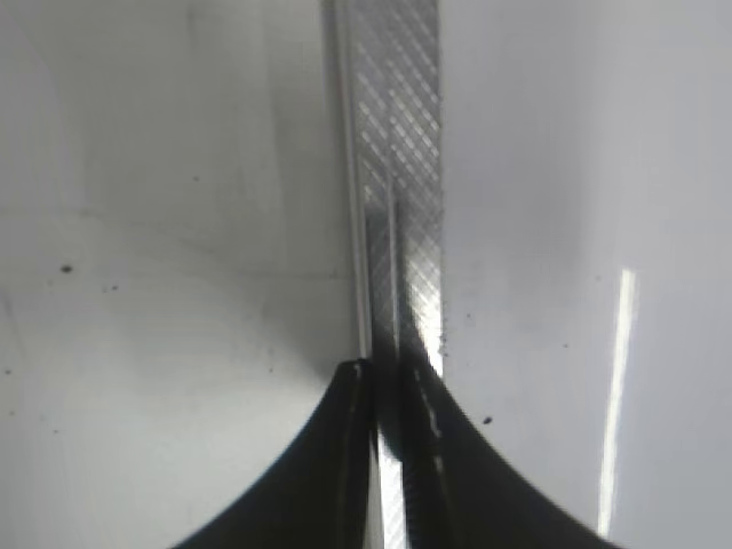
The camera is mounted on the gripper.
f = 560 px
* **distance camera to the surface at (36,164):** 4.1in.
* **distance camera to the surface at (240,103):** 4.1in.
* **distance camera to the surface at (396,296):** 4.4in.
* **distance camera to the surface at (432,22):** 4.0in.
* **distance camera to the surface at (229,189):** 4.3in.
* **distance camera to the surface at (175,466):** 5.0in.
